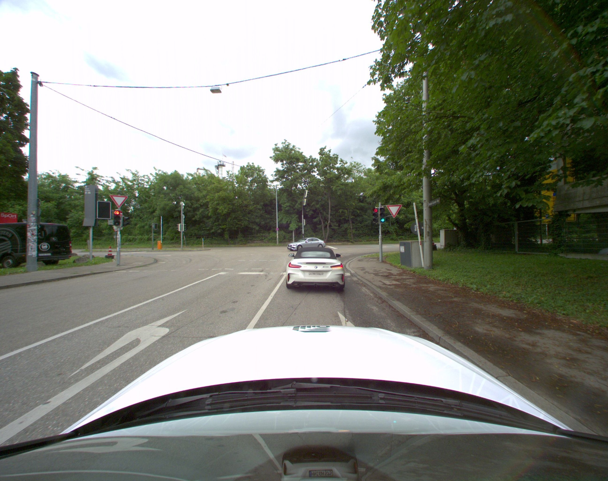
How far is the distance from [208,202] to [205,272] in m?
32.6

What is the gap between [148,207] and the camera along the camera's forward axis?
42682mm

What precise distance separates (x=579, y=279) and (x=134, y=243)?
49337 mm

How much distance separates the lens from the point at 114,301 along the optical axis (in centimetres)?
579

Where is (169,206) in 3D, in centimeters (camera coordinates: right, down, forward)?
(-2186, -502, 3569)

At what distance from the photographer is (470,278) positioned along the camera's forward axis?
22.5ft

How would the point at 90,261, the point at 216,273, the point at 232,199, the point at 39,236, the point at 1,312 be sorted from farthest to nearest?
the point at 232,199 > the point at 90,261 > the point at 39,236 > the point at 216,273 > the point at 1,312

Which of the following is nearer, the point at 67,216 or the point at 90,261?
the point at 90,261

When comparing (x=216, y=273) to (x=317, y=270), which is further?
(x=216, y=273)

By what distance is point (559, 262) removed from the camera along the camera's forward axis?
8324mm

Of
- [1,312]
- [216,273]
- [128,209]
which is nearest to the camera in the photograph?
[1,312]

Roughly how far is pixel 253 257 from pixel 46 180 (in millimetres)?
53268

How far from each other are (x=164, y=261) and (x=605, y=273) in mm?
21619

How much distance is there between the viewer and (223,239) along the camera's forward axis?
39.5 m

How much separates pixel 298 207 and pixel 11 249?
102ft

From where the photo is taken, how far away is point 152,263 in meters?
15.4

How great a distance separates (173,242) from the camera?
39.1 metres

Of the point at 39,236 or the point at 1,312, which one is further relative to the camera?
the point at 39,236

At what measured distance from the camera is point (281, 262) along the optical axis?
567 inches

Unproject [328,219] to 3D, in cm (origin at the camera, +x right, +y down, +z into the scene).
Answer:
(350, -338, 3941)

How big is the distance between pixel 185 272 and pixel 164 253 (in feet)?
58.1

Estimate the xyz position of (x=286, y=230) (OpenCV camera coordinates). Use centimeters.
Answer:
(-386, -163, 4135)

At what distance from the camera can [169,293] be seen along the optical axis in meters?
6.49
